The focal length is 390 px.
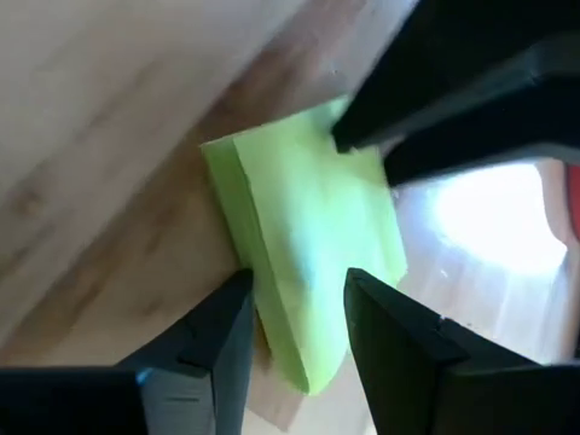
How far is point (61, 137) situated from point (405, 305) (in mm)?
81

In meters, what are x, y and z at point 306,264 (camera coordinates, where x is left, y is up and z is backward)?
(-0.005, -0.014, -0.121)

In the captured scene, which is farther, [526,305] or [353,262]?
[526,305]

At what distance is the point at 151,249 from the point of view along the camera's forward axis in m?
0.096

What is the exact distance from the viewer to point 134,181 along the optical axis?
93 millimetres

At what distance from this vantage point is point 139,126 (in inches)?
3.69

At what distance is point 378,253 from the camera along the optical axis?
0.152 meters

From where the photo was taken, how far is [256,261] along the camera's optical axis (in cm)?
11.2

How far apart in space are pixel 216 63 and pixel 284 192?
41 millimetres

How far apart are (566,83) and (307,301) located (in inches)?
3.84

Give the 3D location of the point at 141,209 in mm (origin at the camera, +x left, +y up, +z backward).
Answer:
(36, 2, -94)

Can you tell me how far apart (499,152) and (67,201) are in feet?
0.398

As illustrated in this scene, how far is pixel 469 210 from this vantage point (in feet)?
0.733

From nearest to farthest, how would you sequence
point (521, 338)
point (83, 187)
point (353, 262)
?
point (83, 187)
point (353, 262)
point (521, 338)

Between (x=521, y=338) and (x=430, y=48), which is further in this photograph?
(x=521, y=338)

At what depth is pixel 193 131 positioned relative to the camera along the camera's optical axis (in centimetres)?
10.4

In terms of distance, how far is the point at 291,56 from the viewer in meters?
0.128

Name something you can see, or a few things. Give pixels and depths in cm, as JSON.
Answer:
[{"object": "block", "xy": [296, 230], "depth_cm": 11.8}]
